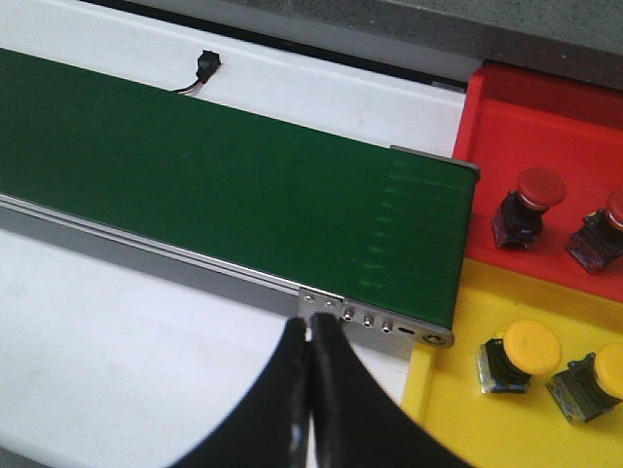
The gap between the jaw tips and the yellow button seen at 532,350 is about 25.0 cm.
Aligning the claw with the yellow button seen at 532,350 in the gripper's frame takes 14.2 cm right and 11.7 cm down.
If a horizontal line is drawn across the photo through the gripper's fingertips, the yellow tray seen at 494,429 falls below it.
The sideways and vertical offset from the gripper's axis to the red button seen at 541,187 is 17.9 cm right and 3.7 cm down.
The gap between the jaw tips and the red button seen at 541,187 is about 32.7 cm.
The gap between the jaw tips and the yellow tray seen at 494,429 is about 29.9 cm.
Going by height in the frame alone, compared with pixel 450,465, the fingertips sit higher.
